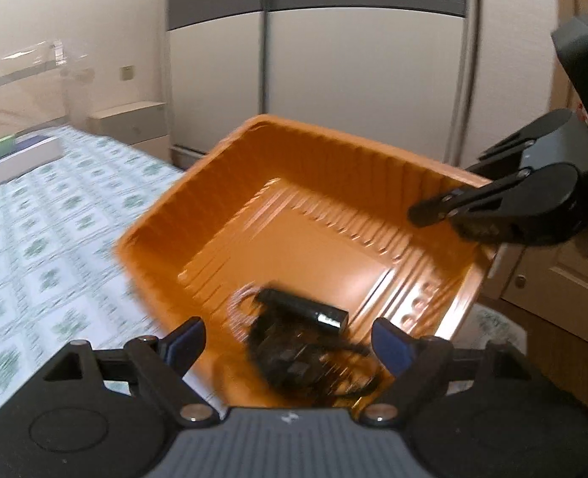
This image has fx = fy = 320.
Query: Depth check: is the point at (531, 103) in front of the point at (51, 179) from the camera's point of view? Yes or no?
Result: no
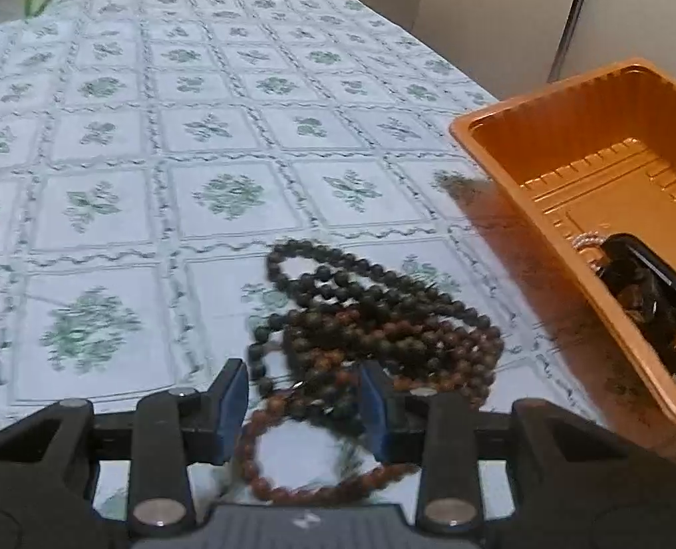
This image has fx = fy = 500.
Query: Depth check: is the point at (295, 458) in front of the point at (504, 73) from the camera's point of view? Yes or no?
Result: yes
